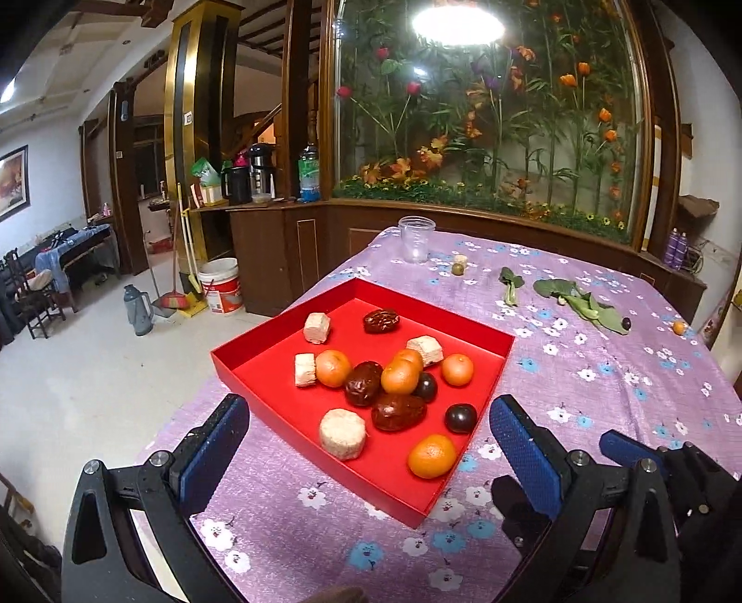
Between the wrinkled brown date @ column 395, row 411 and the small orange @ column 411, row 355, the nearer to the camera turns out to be the wrinkled brown date.
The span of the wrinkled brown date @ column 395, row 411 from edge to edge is 3.1 cm.
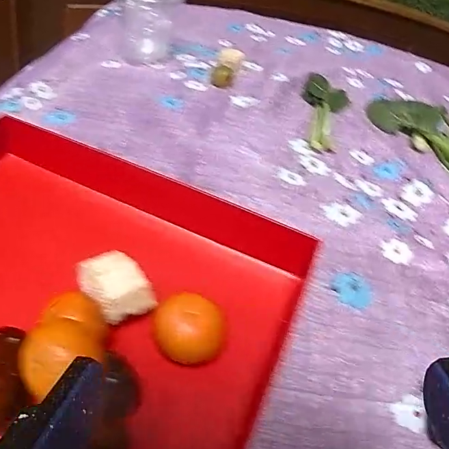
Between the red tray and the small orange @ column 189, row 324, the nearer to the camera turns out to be the small orange.
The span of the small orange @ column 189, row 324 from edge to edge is 3.3 cm.
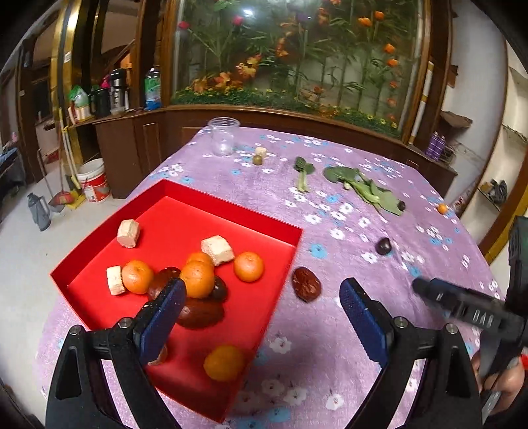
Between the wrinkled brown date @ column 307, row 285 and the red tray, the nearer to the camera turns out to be the wrinkled brown date.
